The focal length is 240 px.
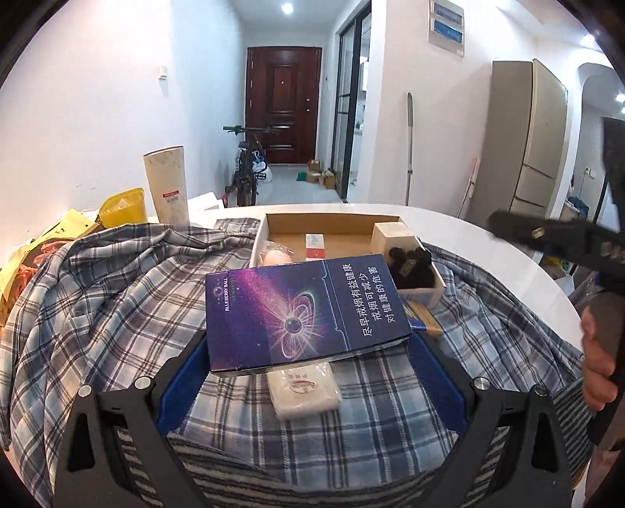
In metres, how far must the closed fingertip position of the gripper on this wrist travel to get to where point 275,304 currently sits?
0.034

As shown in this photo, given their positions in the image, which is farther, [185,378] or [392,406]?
[392,406]

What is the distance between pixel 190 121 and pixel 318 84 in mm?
2861

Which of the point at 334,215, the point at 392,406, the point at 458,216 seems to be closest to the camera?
the point at 392,406

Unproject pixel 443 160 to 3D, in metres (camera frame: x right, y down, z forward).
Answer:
(0.966, -0.762, 1.457)

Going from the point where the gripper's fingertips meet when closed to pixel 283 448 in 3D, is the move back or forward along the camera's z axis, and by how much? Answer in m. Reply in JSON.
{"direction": "forward", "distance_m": 0.020}

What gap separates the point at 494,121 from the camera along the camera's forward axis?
3.887 ft

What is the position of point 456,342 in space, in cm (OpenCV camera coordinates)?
(16.8, 9.2, 23.3)

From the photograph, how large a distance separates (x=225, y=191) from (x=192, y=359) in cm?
274.2

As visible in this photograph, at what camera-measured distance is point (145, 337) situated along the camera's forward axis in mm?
222

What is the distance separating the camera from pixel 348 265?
120 millimetres

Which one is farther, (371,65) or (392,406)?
(371,65)

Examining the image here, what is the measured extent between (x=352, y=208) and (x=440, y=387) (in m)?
0.523

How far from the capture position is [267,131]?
1.764 m

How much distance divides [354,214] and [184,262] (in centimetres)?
29.1

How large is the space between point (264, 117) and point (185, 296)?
403.1cm

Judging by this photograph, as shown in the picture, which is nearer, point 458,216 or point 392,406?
point 392,406

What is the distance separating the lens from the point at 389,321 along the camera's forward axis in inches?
4.15

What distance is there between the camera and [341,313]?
106 mm

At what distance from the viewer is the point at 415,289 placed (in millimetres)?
261

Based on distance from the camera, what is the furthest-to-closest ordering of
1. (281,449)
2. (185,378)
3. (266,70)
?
(266,70)
(281,449)
(185,378)

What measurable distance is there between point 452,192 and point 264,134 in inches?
125.65

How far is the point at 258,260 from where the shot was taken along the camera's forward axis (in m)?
0.304

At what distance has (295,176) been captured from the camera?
3356 mm

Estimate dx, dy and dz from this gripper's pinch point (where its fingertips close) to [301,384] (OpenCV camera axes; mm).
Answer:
(-8, 65, 51)

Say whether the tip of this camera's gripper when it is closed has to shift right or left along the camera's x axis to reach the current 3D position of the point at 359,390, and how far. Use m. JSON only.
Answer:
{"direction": "right", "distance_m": 0.045}

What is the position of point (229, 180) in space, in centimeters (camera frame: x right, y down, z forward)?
(-102.2, -102.5, 270.9)
